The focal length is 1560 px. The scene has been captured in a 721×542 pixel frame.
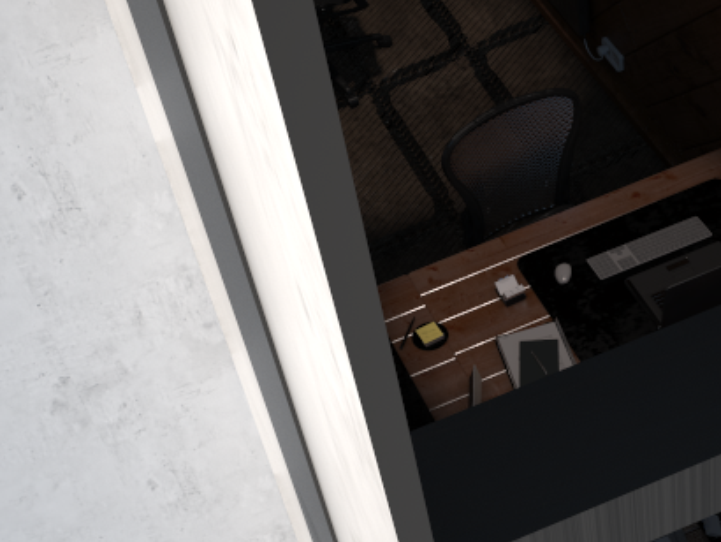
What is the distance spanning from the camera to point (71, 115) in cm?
105

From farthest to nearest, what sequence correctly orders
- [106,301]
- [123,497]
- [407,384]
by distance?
[407,384] > [123,497] > [106,301]

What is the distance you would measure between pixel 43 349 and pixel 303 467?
444 millimetres

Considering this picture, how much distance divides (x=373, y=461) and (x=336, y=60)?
7527 millimetres

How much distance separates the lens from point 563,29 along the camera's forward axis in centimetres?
767

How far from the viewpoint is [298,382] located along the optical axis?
0.63 meters

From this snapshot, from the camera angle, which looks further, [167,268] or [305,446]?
[167,268]

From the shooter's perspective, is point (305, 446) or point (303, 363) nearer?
point (303, 363)

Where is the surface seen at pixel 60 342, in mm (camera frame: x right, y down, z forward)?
(-230, 55, 1188)

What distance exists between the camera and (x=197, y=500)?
54.0 inches

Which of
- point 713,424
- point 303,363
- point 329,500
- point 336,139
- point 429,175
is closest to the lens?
point 303,363

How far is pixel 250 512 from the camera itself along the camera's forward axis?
1.41m

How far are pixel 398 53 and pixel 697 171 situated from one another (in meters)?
2.32

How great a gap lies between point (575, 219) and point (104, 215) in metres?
4.84

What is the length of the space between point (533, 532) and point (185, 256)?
391 mm

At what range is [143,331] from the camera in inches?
47.7

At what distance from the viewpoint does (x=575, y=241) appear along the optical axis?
577 centimetres

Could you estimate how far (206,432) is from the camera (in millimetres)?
1316

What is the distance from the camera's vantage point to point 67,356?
1200 mm

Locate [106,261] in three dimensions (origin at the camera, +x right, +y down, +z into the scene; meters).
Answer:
(-0.19, -0.01, 1.15)

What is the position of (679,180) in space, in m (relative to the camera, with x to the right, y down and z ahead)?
(1.19, -0.34, 5.90)

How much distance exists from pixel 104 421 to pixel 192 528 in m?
0.18

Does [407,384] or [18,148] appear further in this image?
[407,384]
